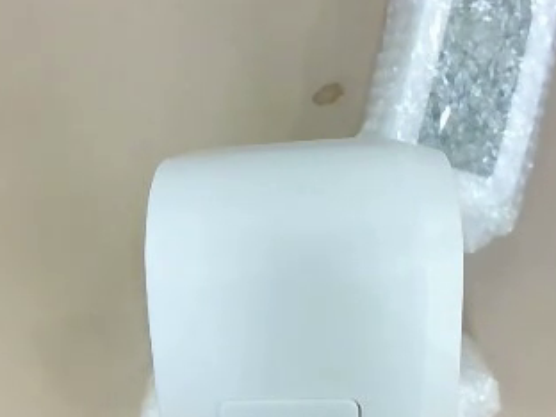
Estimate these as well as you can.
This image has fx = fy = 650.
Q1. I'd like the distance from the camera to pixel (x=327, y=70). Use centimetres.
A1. 33.8 cm.

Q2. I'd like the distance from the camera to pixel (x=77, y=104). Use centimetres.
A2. 33.6 cm.

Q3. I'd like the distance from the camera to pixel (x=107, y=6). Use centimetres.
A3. 32.8 cm.

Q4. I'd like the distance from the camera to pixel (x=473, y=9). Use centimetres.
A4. 28.4 cm.

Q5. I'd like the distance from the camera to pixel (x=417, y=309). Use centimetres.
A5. 8.4 cm.

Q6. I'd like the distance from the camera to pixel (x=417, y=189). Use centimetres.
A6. 8.4 cm.

